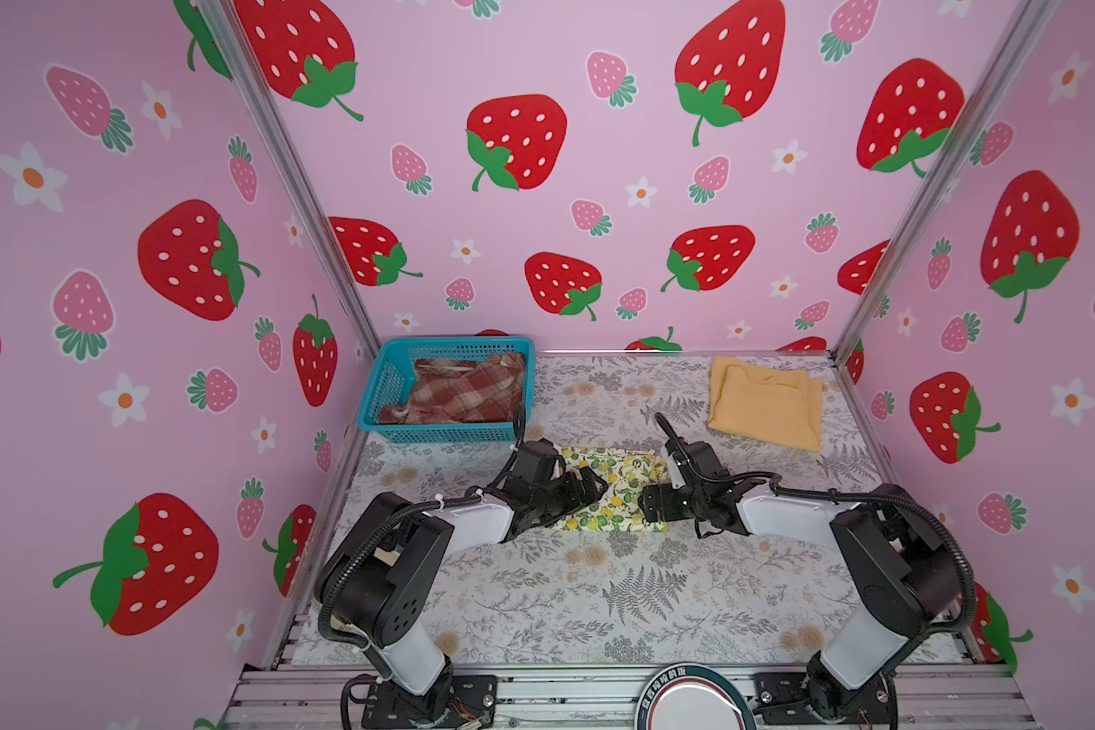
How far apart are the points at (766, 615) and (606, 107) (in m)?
0.923
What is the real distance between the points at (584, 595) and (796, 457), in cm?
54.5
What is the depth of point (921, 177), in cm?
93.4
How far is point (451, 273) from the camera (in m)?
1.094
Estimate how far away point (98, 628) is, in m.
0.557
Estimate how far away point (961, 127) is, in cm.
84.7
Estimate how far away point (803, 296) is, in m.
1.150
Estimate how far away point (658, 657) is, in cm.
79.9
